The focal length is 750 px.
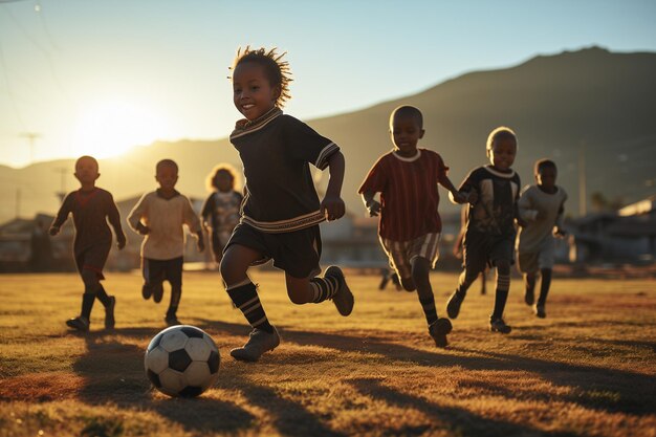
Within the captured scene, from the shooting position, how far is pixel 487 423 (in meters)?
3.37

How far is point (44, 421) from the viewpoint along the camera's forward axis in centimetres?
348

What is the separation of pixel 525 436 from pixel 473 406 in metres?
0.61

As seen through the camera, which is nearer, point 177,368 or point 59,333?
point 177,368

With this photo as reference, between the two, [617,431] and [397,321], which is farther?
[397,321]

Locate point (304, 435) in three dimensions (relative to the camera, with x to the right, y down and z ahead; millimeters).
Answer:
(-101, 926, 3221)

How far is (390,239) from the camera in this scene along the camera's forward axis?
22.7 ft

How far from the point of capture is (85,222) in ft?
28.6

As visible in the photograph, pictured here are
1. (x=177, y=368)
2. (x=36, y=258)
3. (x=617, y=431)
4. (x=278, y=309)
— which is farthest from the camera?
(x=36, y=258)

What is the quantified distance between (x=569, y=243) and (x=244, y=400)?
68.3 m

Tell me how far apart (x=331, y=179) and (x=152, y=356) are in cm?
166

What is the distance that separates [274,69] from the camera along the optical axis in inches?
219

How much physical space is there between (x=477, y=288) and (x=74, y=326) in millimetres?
14223

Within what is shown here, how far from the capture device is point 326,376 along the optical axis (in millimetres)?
4930

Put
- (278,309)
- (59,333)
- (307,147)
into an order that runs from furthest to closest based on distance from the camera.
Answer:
(278,309)
(59,333)
(307,147)

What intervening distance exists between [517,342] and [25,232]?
7408 cm

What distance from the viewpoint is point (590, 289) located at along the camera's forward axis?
19.5 metres

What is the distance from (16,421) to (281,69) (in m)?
3.23

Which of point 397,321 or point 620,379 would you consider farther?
point 397,321

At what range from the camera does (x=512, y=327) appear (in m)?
8.56

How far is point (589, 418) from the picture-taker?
3.46m

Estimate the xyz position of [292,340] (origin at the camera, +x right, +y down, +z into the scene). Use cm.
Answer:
(-34, 119, 740)

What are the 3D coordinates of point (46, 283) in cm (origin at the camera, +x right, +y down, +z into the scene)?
(-890, 205, 2386)
